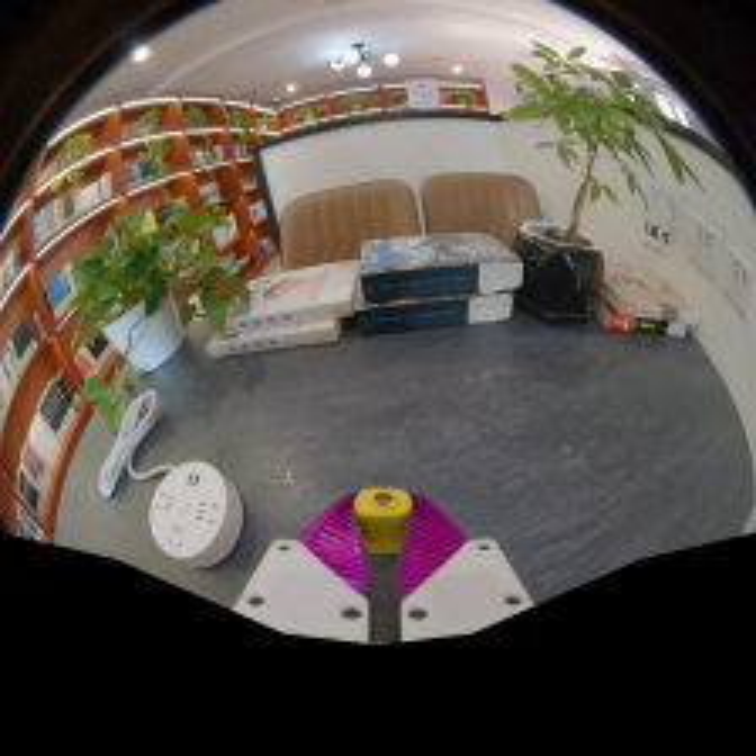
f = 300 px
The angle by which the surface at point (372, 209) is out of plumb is 13 degrees.
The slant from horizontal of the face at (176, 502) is 0 degrees.
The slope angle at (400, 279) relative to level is 84 degrees.
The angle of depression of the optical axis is 42 degrees.
